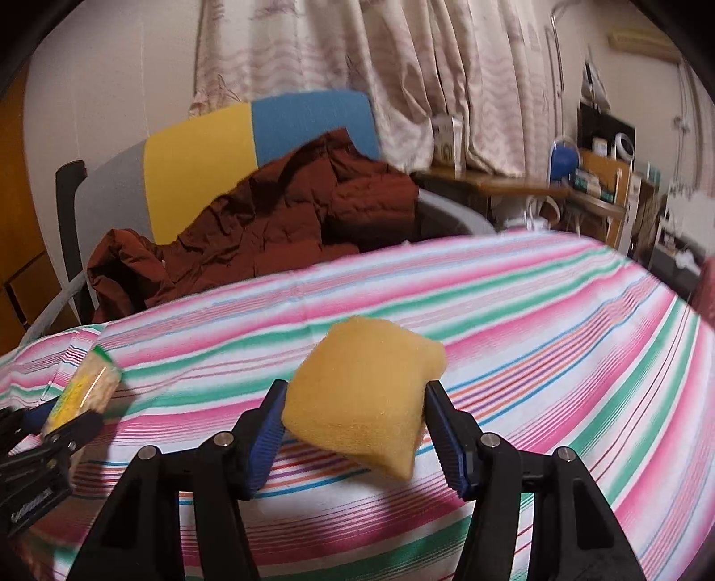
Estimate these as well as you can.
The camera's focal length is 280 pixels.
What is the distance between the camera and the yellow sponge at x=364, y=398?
Approximately 96 millimeters.
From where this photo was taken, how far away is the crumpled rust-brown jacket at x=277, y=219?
Approximately 703 millimeters.
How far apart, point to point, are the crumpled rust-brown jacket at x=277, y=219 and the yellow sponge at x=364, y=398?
Approximately 705 millimeters.
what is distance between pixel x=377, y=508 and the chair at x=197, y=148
Approximately 925 millimeters.
